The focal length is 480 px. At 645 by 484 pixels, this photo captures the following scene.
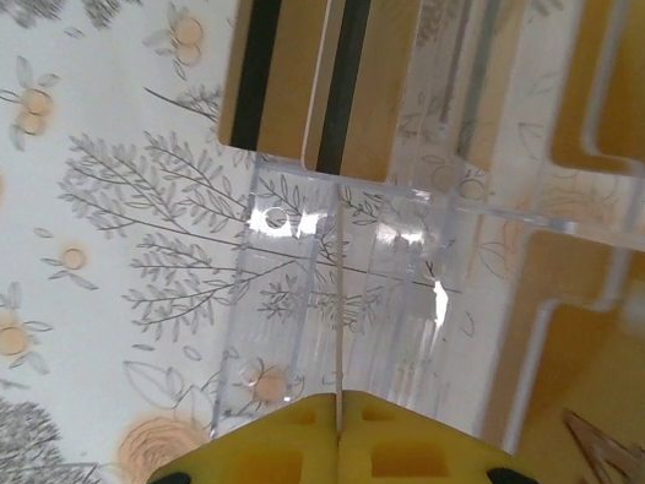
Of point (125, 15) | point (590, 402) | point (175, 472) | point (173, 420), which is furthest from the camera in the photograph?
point (173, 420)

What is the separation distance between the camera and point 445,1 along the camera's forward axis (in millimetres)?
158

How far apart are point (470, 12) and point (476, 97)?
0.092 feet

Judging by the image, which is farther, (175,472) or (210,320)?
(210,320)

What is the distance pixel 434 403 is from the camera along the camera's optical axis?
0.605 ft

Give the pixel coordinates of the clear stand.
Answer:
(426,259)

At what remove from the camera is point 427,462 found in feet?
0.23

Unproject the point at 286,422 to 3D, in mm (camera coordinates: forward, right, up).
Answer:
(78, -6, -29)

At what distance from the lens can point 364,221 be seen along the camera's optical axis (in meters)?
0.17

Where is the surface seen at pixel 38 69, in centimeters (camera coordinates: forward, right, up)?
(17.2, -10.3, 6.3)

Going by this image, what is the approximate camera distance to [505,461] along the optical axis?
2.54 inches

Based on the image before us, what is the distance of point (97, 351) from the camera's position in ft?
0.61

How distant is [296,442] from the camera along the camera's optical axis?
0.233ft

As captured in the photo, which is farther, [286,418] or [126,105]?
[126,105]

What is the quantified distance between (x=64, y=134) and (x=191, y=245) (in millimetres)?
62

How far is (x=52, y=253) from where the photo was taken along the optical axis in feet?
0.60

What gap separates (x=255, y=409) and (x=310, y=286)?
5.4cm

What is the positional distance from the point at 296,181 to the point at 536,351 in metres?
0.10
